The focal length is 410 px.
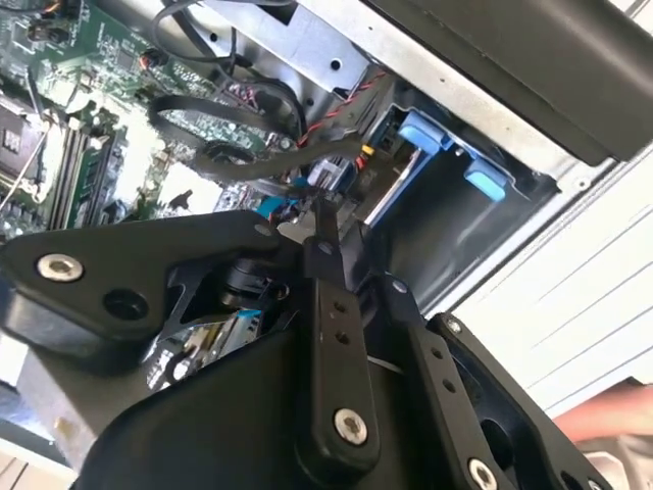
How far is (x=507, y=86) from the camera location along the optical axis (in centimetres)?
12.8

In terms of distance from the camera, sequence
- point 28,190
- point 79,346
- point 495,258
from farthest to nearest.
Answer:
1. point 28,190
2. point 495,258
3. point 79,346

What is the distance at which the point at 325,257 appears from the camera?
116 millimetres

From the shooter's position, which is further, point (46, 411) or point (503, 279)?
point (503, 279)

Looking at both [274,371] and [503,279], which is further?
[503,279]

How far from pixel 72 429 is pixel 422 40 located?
0.433ft

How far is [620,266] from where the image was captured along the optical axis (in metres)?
0.329

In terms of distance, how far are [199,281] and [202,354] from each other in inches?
13.85

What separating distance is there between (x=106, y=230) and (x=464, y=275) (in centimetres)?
14.1

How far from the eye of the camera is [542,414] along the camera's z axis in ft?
0.306

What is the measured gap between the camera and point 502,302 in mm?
370

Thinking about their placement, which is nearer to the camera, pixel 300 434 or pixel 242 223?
pixel 300 434

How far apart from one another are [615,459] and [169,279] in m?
0.737

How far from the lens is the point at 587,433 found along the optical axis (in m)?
0.569

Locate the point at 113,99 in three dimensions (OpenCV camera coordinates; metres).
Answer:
(-0.166, -0.112, 0.314)

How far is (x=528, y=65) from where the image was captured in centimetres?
12.4

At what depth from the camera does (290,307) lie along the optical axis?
105mm

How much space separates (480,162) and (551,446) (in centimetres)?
10.3

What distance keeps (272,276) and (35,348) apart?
0.181 feet

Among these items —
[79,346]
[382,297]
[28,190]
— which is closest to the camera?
[79,346]

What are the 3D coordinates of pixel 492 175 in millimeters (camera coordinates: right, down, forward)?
(64, -26, 154)

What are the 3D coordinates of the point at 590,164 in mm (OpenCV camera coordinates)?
(90, -27, 136)

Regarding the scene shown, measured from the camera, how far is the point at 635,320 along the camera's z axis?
0.354 meters
